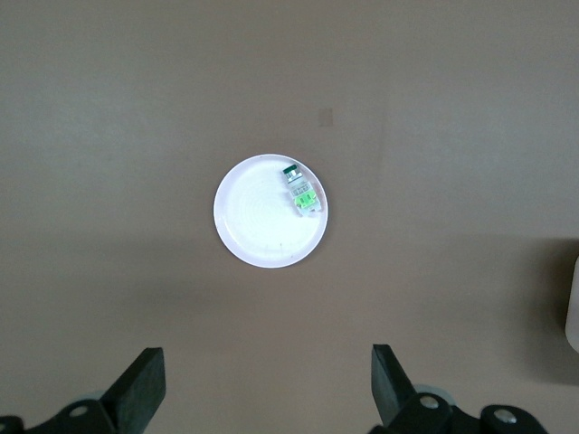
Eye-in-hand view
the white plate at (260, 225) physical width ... 184 mm.
